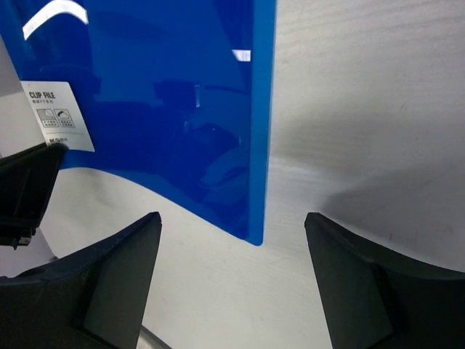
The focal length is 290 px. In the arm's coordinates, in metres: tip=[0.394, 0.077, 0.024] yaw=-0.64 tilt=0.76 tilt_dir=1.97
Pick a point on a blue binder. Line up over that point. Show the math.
Blue binder: at (168, 78)
Spot straight below the gripper: (269, 193)
Error right in the image: about -0.078 m
Error up in the image: about 0.060 m
Image right, in the arm's axes = (cos(yaw), sin(yaw)) = (cos(-0.64), sin(-0.64)) = (0.802, -0.597)
Image up, in the arm's axes = (-sin(yaw), cos(yaw)) = (0.597, 0.802)
Move = error right * image right + error up * image up = -0.078 * (0.802, -0.597) + 0.060 * (0.597, 0.802) = (-0.027, 0.095) m
Goal = tip + move = (0.394, 0.077) + (-0.027, 0.095) = (0.367, 0.172) m
Length of the move = sqrt((-0.027)^2 + 0.095^2) = 0.099 m
Lined up before the move (within 0.02 m)? 0.099 >= 0.02, so no
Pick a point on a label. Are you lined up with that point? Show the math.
Label: at (52, 101)
Spot straight below the gripper: (269, 193)
Error right in the image: about -0.226 m
Error up in the image: about 0.030 m
Image right, in the arm's axes = (cos(yaw), sin(yaw)) = (cos(-0.64), sin(-0.64)) = (0.802, -0.597)
Image up, in the arm's axes = (-sin(yaw), cos(yaw)) = (0.597, 0.802)
Move = error right * image right + error up * image up = -0.226 * (0.802, -0.597) + 0.030 * (0.597, 0.802) = (-0.163, 0.159) m
Goal = tip + move = (0.394, 0.077) + (-0.163, 0.159) = (0.231, 0.236) m
Length of the move = sqrt((-0.163)^2 + 0.159^2) = 0.228 m
Lined up (within 0.02 m)? 0.228 >= 0.02, so no
